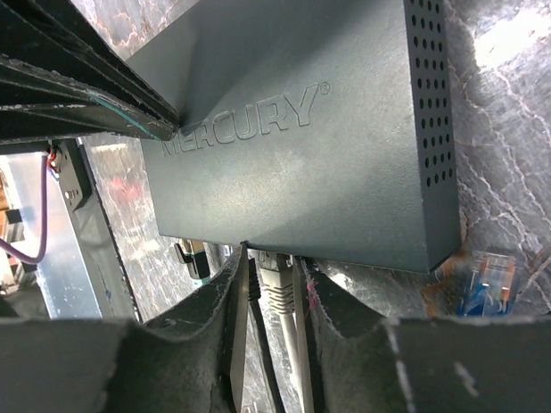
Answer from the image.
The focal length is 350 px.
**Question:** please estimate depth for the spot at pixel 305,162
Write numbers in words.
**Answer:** Eleven centimetres.

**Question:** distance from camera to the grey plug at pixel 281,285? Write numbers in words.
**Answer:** Fifteen centimetres.

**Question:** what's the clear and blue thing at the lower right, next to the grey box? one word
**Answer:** Connector

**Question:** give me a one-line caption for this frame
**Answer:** A two-finger gripper reaches toward cables at the edge of a dark grey box on a marbled surface.

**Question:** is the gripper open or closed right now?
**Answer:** It's partly open, with a narrow gap between the two fingers.

